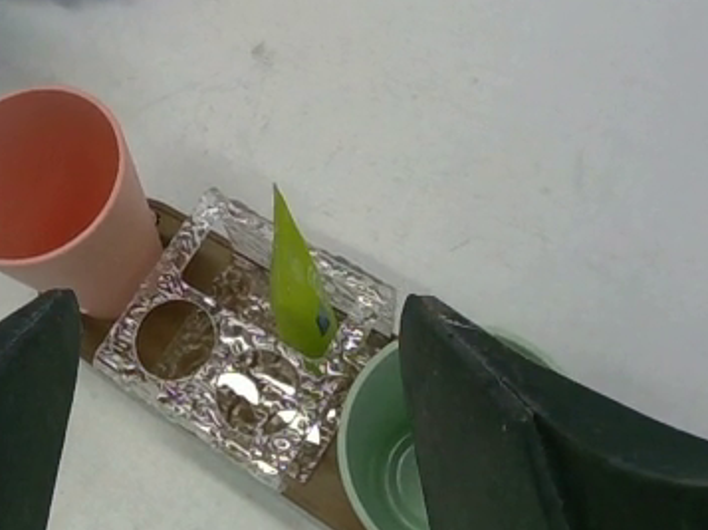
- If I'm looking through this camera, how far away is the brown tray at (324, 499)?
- 0.389 meters
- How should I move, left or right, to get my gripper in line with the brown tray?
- Right
